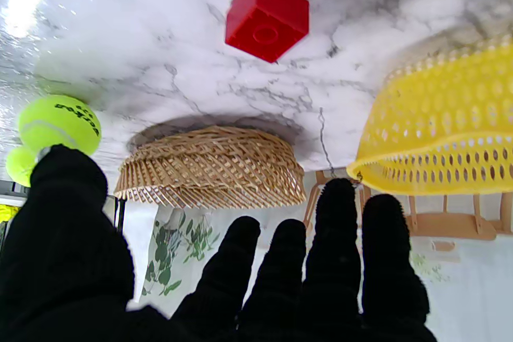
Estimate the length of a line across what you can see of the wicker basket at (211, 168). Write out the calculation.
Actual size ≈ 23.7 cm
Opposite edges: (120, 168), (300, 166)
Size in the image = √((300 − 120)² + (168 − 166)²) = 180 px
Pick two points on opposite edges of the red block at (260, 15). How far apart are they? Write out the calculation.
Actual size ≈ 4.1 cm
Opposite edges: (231, 3), (305, 35)
Size in the image = √((305 − 231)² + (35 − 3)²) = 81 px
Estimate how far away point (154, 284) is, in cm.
108.9
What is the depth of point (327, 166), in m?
0.47
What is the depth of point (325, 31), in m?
0.17
